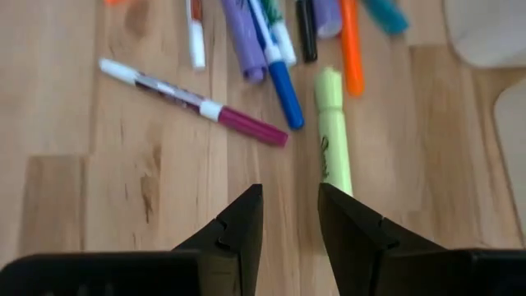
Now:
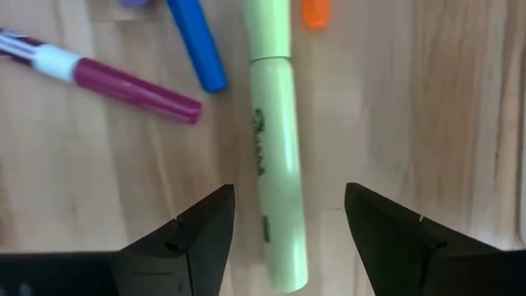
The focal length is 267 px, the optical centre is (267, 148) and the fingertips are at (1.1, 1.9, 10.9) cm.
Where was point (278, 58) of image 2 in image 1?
[336, 108]
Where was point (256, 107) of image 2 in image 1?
[323, 135]
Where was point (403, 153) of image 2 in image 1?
[420, 176]
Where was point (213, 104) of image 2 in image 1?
[294, 137]
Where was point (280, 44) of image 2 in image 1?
[337, 100]
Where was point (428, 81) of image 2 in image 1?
[430, 128]
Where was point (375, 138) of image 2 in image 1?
[399, 164]
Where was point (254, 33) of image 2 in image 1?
[320, 93]
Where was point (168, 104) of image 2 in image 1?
[269, 133]
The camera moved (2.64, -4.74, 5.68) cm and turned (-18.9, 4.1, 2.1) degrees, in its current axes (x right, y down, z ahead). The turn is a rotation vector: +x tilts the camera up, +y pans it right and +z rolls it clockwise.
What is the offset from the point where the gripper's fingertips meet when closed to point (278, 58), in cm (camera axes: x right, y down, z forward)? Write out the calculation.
In image 1: (336, 108)
Lens distortion: small
Without the rotation = (336, 108) rotated by (18.9, -4.1, -2.1) degrees = (319, 9)
Disparity in y = 9 − 58 = -49 px
Pixels from centre = 9 − 148 = -139 px
Depth = (focal length × move down − pixels from centre × move ahead) / disparity = (267 × (-4.74) − (-139) × 5.68) / (-49) = (-1265.58 − (-789.52)) / (-49) = -476.06 / (-49) = 9.7 cm
Right of the camera = (x − centre x) × depth / focal length = (278 − 267) × 9.7 / 267 = 0.4 cm
Down from the camera = (y − centre y) × depth / focal length = (58 − 148) × 9.7 / 267 = -3.3 cm
From the fingertips = (right, down, depth) − fingertips = (0.4, -3.3, 9.7) − (1.1, 1.9, 10.9) = (-0.7, -5.2, -1.2) cm
If I closed now, would that point be between the fingertips? no
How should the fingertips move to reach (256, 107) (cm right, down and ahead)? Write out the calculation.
In image 1: (323, 135)
Lens distortion: small
Without the rotation = (323, 135) rotated by (18.9, -4.1, -2.1) degrees = (304, 41)
Disparity in y = 41 − 107 = -66 px
Pixels from centre = 41 − 148 = -107 px
Depth = (focal length × move down − pixels from centre × move ahead) / disparity = (267 × (-4.74) − (-107) × 5.68) / (-66) = (-1265.58 − (-607.76)) / (-66) = -657.82 / (-66) = 10.0 cm
Right of the camera = (x − centre x) × depth / focal length = (256 − 267) × 10.0 / 267 = -0.4 cm
Down from the camera = (y − centre y) × depth / focal length = (107 − 148) × 10.0 / 267 = -1.5 cm
From the fingertips = (right, down, depth) − fingertips = (-0.4, -1.5, 10.0) − (1.1, 1.9, 10.9) = (-1.5, -3.4, -0.9) cm
If I closed now, would that point be between the fingertips? no
